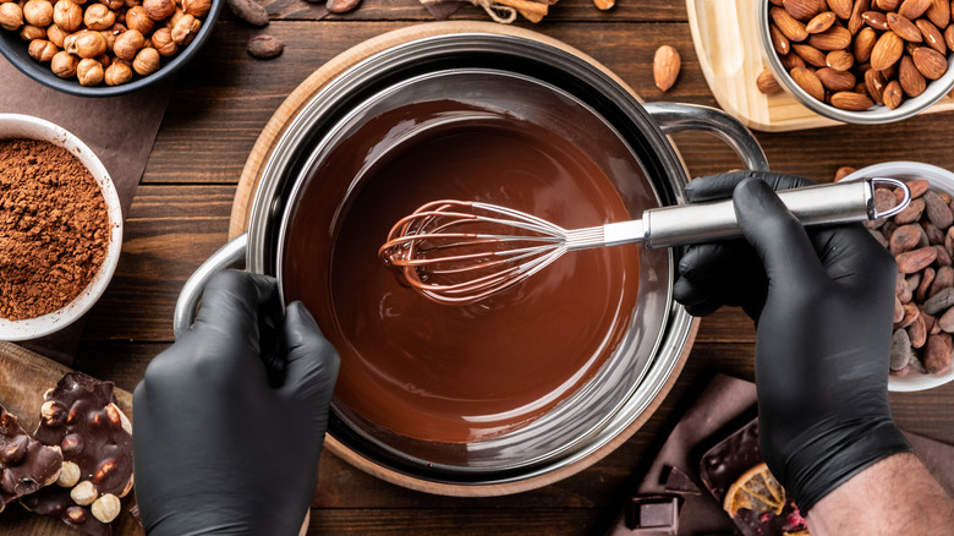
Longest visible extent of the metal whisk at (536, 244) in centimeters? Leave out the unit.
27.6

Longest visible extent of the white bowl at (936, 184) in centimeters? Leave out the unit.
13.2

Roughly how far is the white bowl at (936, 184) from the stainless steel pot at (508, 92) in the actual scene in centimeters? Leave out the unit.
26.0

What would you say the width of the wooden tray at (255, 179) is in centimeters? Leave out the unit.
26.6

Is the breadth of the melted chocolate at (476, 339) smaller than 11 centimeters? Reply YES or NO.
NO

